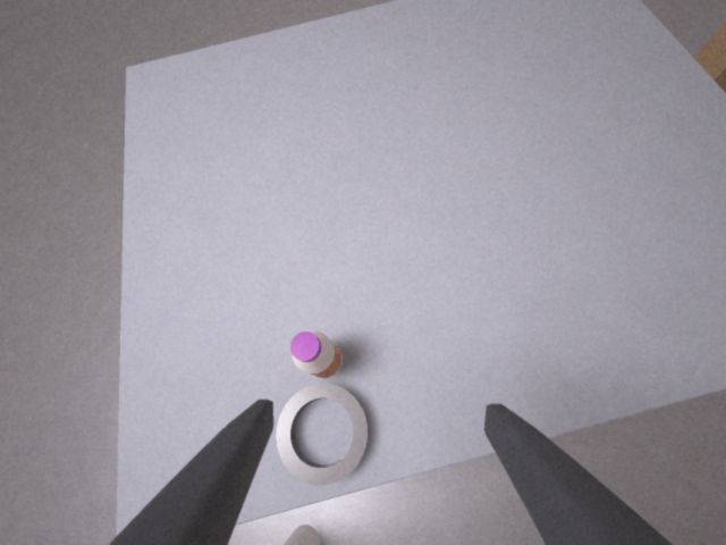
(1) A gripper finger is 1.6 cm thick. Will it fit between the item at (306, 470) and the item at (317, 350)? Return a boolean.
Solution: False
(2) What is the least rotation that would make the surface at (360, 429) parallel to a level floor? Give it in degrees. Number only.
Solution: 0
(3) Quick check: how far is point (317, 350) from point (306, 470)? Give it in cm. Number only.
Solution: 15.7
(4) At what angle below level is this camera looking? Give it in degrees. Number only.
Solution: 68
